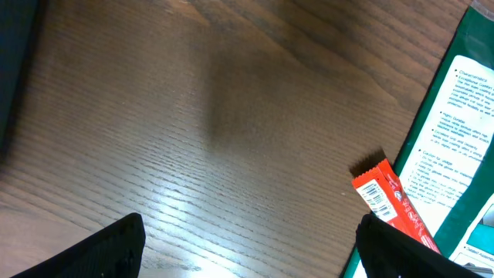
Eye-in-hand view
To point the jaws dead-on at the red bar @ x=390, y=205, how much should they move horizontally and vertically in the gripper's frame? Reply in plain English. The sideways and vertical offset from the gripper's axis to the red bar @ x=390, y=205 is 0.107 metres to the right and 0.055 metres down.
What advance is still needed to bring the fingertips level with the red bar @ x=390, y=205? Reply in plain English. Looks like 0.077 metres.
